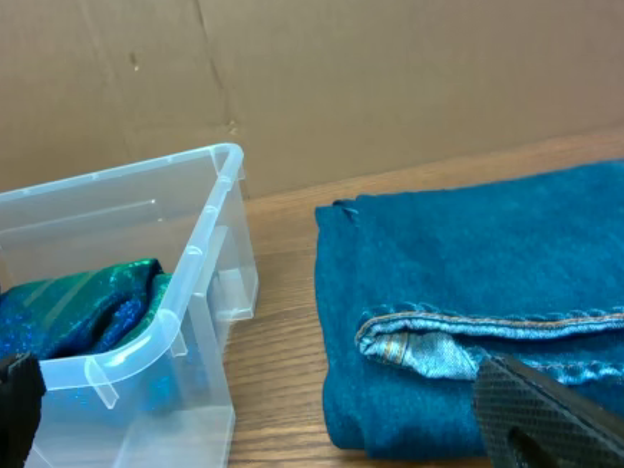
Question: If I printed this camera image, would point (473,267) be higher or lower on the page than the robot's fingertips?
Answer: In the camera image, point (473,267) appears higher than the robot's fingertips.

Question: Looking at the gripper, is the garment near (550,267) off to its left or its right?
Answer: Right, as far as I can tell.

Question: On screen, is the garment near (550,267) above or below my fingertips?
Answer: In the frame, the garment near (550,267) is above the fingertips.

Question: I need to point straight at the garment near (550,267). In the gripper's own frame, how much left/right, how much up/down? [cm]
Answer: Move 19.0 cm right and 8.9 cm down.

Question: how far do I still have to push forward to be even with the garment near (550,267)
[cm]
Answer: Around 18.7 cm to go.

